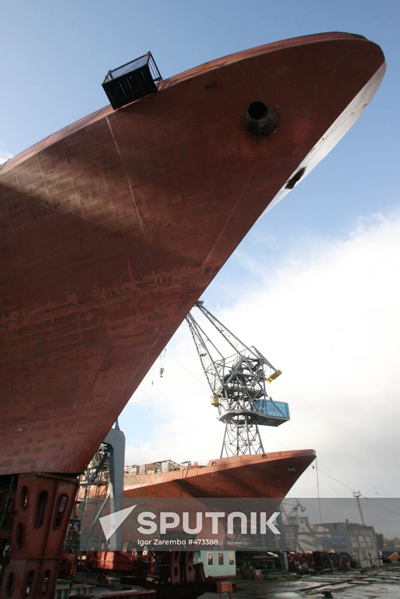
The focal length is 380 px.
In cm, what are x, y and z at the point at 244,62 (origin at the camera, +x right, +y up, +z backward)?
(79, 418, -666)

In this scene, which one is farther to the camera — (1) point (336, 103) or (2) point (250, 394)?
(2) point (250, 394)

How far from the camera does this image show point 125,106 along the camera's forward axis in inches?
277

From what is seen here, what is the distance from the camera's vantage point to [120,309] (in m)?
7.08

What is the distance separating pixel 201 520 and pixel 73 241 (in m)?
23.1

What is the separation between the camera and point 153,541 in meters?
18.6

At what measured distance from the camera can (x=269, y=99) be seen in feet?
22.5

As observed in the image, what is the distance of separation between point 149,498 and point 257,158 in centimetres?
2590

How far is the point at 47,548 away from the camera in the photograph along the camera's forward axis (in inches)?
214

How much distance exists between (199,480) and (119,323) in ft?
60.9

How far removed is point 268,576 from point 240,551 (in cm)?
363

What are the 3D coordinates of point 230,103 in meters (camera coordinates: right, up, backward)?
(0.56, 3.60, -6.91)

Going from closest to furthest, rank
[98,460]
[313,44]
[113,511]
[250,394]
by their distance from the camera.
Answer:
[313,44] < [113,511] < [98,460] < [250,394]

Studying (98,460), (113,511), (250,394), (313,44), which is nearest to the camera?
(313,44)

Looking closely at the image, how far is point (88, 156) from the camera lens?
7.27 metres

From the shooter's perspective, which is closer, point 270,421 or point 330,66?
point 330,66

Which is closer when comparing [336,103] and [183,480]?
[336,103]

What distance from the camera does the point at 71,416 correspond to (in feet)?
21.0

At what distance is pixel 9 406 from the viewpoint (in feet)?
23.5

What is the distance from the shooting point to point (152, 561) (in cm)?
1438

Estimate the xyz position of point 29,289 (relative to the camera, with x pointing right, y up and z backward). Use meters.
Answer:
(-3.46, 0.20, -7.67)

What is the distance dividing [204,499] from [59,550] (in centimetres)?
1980

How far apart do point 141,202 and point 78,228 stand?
1.34 meters
